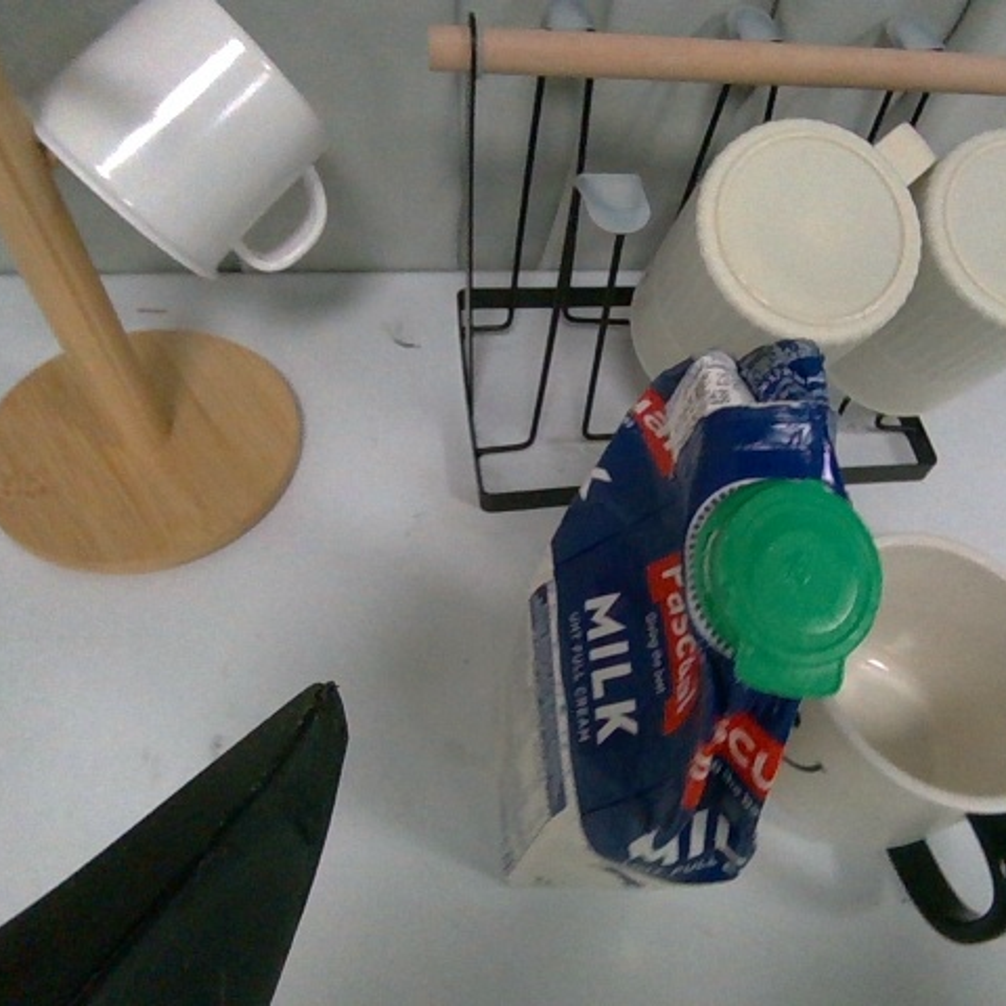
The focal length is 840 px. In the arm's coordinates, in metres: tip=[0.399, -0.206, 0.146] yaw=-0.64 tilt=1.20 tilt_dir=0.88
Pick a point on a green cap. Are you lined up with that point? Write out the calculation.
Green cap: pixel (782, 585)
Spot straight below the gripper: (508, 993)
Error right in the image ≈ 0.025 m
Error up in the image ≈ 0.030 m
Image right, in the arm's axes = (cos(yaw), sin(yaw)) = (cos(-0.64), sin(-0.64)) = (0.802, -0.597)
Image up, in the arm's axes = (-sin(yaw), cos(yaw)) = (0.597, 0.802)
Move = error right × image right + error up × image up = 0.025 × (0.802, -0.597) + 0.030 × (0.597, 0.802) = (0.038, 0.009) m
New position = tip + move = (0.399, -0.206) + (0.038, 0.009) = (0.437, -0.197) m
Length of the move = √(0.038² + 0.009²) = 0.039 m
Lined up (within 0.02 m)? 0.039 ≥ 0.02, so no
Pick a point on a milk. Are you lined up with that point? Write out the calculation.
Milk: pixel (648, 703)
Spot straight below the gripper: (508, 993)
Error right in the image ≈ 0.016 m
Error up in the image ≈ 0.038 m
Image right, in the arm's axes = (cos(yaw), sin(yaw)) = (cos(-0.64), sin(-0.64)) = (0.802, -0.597)
Image up, in the arm's axes = (-sin(yaw), cos(yaw)) = (0.597, 0.802)
Move = error right × image right + error up × image up = 0.016 × (0.802, -0.597) + 0.038 × (0.597, 0.802) = (0.036, 0.021) m
New position = tip + move = (0.399, -0.206) + (0.036, 0.021) = (0.435, -0.185) m
Length of the move = √(0.036² + 0.021²) = 0.042 m
Lined up (within 0.02 m)? 0.042 ≥ 0.02, so no
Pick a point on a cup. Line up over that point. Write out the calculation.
Cup: pixel (963, 680)
Spot straight below the gripper: (508, 993)
Error right in the image ≈ 0.163 m
Error up in the image ≈ 0.105 m
Image right, in the arm's axes = (cos(yaw), sin(yaw)) = (cos(-0.64), sin(-0.64)) = (0.802, -0.597)
Image up, in the arm's axes = (-sin(yaw), cos(yaw)) = (0.597, 0.802)
Move = error right × image right + error up × image up = 0.163 × (0.802, -0.597) + 0.105 × (0.597, 0.802) = (0.193, -0.013) m
New position = tip + move = (0.399, -0.206) + (0.193, -0.013) = (0.592, -0.219) m
Length of the move = √(0.193² + (-0.013)²) = 0.193 m
Already lined up (within 0.02 m)? 0.193 ≥ 0.02, so no
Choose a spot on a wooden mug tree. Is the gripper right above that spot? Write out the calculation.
Wooden mug tree: pixel (137, 430)
Spot straight below the gripper: (508, 993)
Error right in the image ≈ -0.167 m
Error up in the image ≈ 0.186 m
Image right, in the arm's axes = (cos(yaw), sin(yaw)) = (cos(-0.64), sin(-0.64)) = (0.802, -0.597)
Image up, in the arm's axes = (-sin(yaw), cos(yaw)) = (0.597, 0.802)
Move = error right × image right + error up × image up = -0.167 × (0.802, -0.597) + 0.186 × (0.597, 0.802) = (-0.023, 0.249) m
New position = tip + move = (0.399, -0.206) + (-0.023, 0.249) = (0.376, 0.043) m
Length of the move = √((-0.023)² + 0.249²) = 0.250 m
Lined up (within 0.02 m)? 0.250 ≥ 0.02, so no
